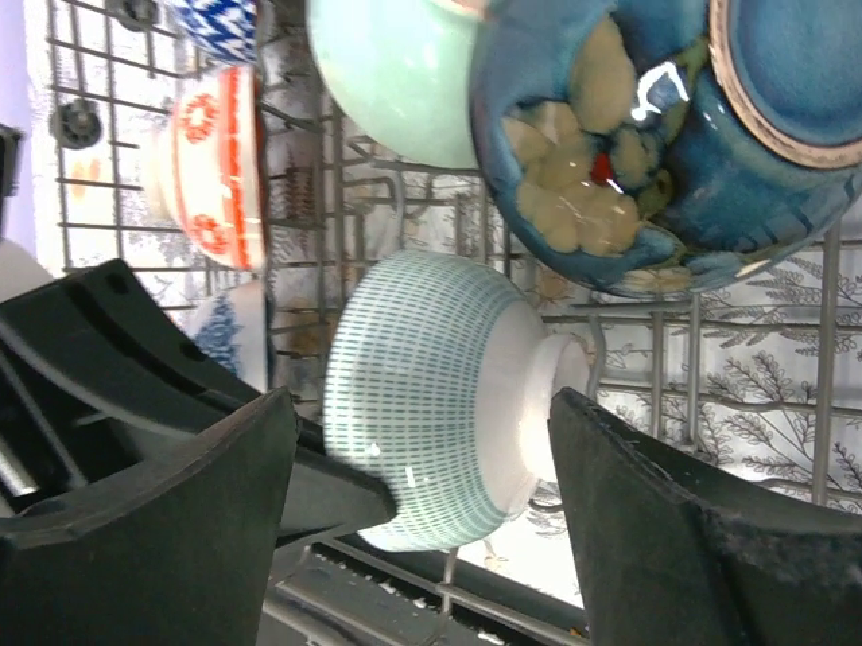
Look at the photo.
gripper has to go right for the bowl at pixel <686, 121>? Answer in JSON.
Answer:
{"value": true}
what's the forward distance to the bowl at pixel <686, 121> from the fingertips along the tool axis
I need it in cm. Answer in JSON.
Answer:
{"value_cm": 3.5}
